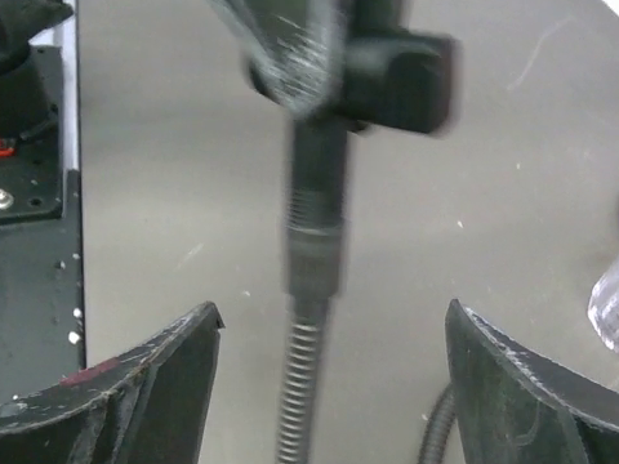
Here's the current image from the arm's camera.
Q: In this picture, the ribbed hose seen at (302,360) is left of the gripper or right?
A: That's left.
